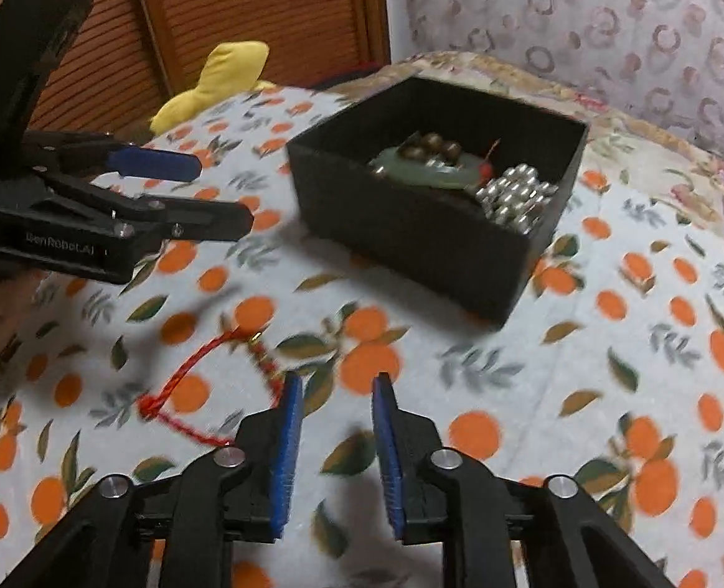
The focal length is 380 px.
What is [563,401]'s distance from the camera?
142mm

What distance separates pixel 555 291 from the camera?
0.179 meters

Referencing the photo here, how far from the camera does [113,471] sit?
13.2 centimetres

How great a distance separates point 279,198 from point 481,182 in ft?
0.427

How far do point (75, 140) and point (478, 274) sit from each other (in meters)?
0.219

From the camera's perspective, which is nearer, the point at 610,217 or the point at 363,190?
the point at 363,190

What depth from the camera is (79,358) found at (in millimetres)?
173

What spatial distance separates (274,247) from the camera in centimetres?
21.5

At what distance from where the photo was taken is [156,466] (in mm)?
135

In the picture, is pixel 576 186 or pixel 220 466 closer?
pixel 220 466

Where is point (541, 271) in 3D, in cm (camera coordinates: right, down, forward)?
(9.6, -1.2, 18.8)

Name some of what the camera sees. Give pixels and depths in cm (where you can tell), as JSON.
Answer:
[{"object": "red cord bracelet", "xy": [209, 375]}, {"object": "black box", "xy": [439, 219], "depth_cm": 14.8}, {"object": "orange-print blanket", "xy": [620, 381], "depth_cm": 14.3}, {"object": "green bangle", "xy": [427, 168]}]

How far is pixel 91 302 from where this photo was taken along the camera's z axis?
200mm

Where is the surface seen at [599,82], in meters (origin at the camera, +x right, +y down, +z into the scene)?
(1.194, -1.032, 1.415)

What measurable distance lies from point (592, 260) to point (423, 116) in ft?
0.496

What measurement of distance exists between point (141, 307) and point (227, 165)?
146 millimetres

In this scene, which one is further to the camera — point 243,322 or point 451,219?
point 243,322

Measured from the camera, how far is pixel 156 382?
6.38 inches
